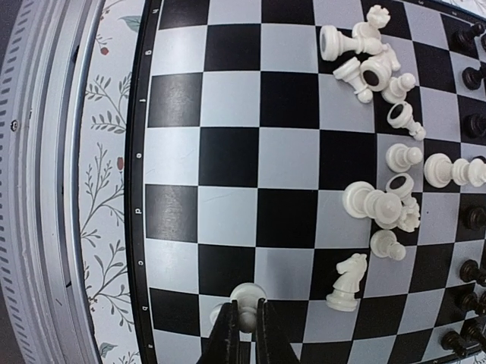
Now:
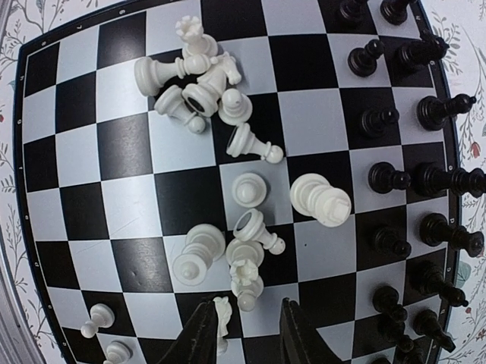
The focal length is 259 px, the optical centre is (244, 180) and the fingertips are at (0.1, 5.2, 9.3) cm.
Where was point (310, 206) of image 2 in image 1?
[455, 174]
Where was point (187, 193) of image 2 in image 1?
[347, 152]
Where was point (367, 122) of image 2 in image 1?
[475, 124]
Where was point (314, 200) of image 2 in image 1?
[461, 168]
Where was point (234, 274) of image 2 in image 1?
[404, 220]
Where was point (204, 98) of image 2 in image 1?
[385, 75]
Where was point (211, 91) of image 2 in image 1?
[388, 71]
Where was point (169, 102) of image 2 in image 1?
[352, 71]
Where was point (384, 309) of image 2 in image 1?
[471, 277]
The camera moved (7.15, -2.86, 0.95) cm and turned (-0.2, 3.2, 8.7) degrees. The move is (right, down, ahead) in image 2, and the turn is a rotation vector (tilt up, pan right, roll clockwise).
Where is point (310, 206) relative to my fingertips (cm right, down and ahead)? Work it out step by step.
Same point in image 1: (455, 174)
Lens distortion: too large to triangulate
Depth ≈ 9.3 cm
Right of the camera = (x - centre x) × depth / focal length = (310 - 244) × 9.3 / 259 = 2.4 cm
Down from the camera = (y - centre y) × depth / focal length = (206 - 180) × 9.3 / 259 = 0.9 cm
From the fingertips = (right, down, depth) - fingertips = (2.4, 0.9, 9.3) - (0.1, 5.2, 9.3) = (2.3, -4.3, 0.0) cm
Would closing now pinch that exact spot? no
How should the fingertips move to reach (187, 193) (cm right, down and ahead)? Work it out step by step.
Same point in image 1: (347, 152)
Lens distortion: small
With the camera's turn undone = (347, 152) rotated by (0.2, -3.2, -8.7) degrees = (325, 138)
Shift in x = 325 - 187 = 138 px
Pixels from centre = 325 - 244 = 81 px
Depth = (focal length × move right - pixels from centre × move ahead) / shift = (259 × 7.15 - 81 × 0.95) / 138 = (1851.85 - 76.95) / 138 = 1774.9 / 138 = 12.9 cm
Right of the camera = (x - centre x) × depth / focal length = (187 - 244) × 12.9 / 259 = -2.8 cm
Down from the camera = (y - centre y) × depth / focal length = (193 - 180) × 12.9 / 259 = 0.6 cm
From the fingertips = (right, down, depth) - fingertips = (-2.8, 0.6, 12.9) - (0.1, 5.2, 9.3) = (-2.9, -4.6, 3.6) cm
Would closing now pinch that exact spot? no
